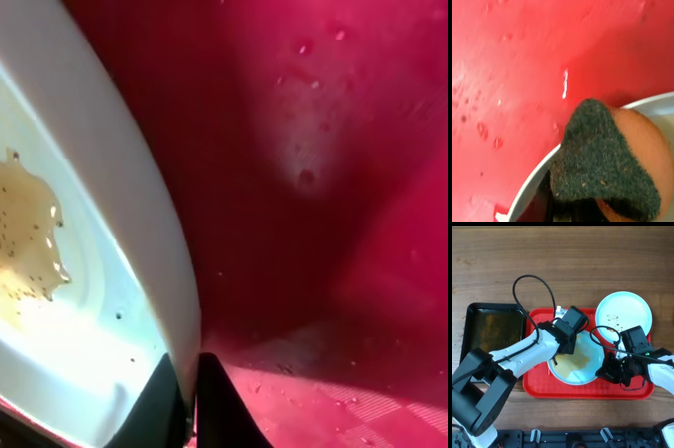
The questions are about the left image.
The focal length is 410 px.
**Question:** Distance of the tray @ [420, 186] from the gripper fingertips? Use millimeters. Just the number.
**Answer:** 66

